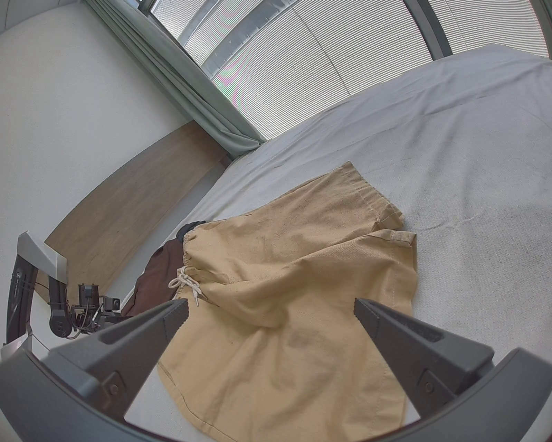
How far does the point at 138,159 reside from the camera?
0.864 m

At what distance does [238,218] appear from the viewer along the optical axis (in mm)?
442

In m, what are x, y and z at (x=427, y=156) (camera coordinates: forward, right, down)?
(0.223, 0.244, -0.098)

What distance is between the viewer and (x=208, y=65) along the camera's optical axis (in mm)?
969

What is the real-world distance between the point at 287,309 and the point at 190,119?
4.853 ft

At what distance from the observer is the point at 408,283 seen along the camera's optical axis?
0.430 ft

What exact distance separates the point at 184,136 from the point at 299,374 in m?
1.421

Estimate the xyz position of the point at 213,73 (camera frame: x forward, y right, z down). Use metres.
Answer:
(1.001, -0.448, -1.062)

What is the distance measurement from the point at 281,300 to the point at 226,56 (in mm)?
1441

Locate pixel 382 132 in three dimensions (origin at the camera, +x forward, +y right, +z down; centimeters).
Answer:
(35.5, 25.2, -20.3)

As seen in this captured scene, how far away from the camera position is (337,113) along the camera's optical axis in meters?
0.707

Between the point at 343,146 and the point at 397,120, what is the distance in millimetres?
154

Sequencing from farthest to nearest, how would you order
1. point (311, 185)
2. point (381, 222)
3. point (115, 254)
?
point (115, 254)
point (311, 185)
point (381, 222)

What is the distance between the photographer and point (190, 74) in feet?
2.975

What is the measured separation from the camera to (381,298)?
0.442ft

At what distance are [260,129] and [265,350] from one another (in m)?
1.339

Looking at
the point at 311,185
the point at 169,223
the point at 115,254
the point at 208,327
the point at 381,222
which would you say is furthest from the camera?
the point at 169,223

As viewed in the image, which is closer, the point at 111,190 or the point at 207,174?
the point at 111,190

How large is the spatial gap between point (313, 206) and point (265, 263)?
128 millimetres

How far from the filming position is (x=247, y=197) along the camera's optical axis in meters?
0.573

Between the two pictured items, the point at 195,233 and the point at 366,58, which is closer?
the point at 195,233

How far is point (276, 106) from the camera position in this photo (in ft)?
3.552

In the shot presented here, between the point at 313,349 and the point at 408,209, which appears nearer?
the point at 313,349
